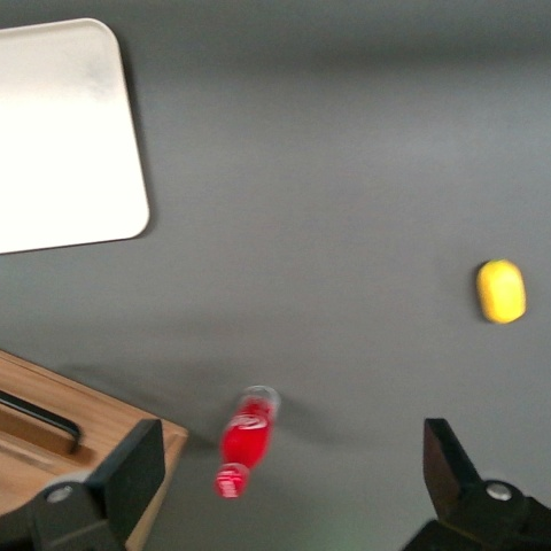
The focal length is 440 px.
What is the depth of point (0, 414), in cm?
50.8
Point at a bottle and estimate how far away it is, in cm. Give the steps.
Position in the image: (246, 439)
Opposite edges: (224, 431), (265, 451)
Size in the image = √((265 − 224)² + (451 − 431)²) = 46 px
Actual size ≈ 5.4 cm
Distance = focal length × actual size ÷ size in the image = 440 × 5.4 ÷ 46 = 51.7 cm
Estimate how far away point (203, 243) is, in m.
0.584
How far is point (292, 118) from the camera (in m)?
0.549
